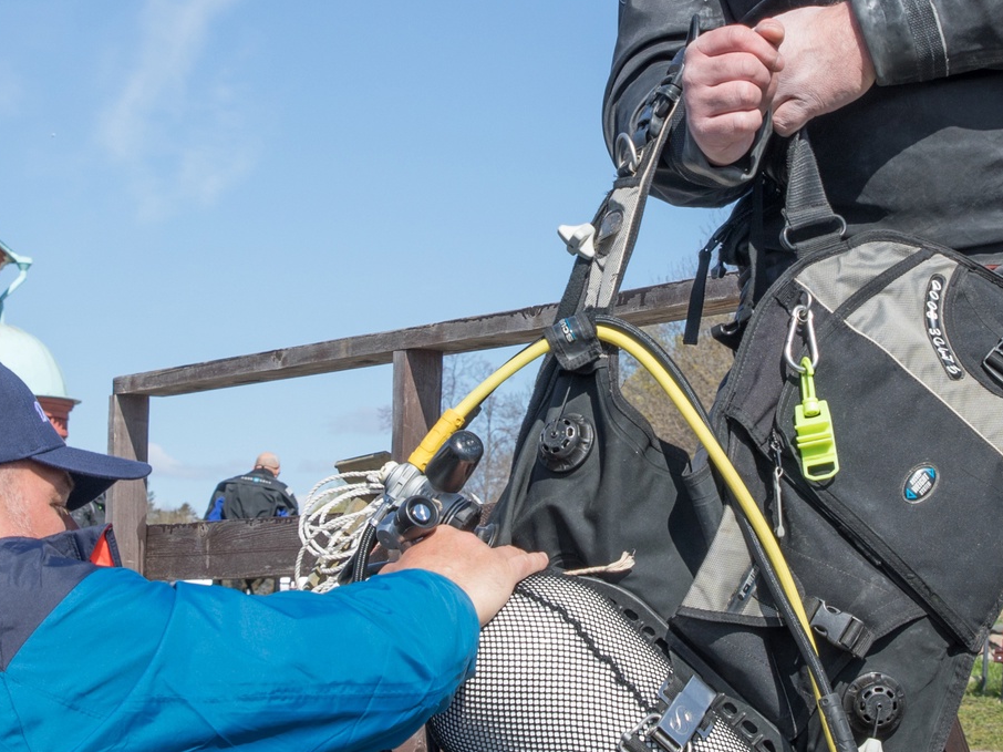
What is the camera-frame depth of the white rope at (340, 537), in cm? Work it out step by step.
Edge pixels: (346, 473), (325, 591)
Physical size across the line of sight ~ 13.6 cm
Size in pixels = sqrt((346 - 325)**2 + (591 - 473)**2) = 120 px
Focal length ~ 2050 px
Depth = focal length * physical size / size in pixels = 2050 * 13.6 / 120 = 232.3 cm
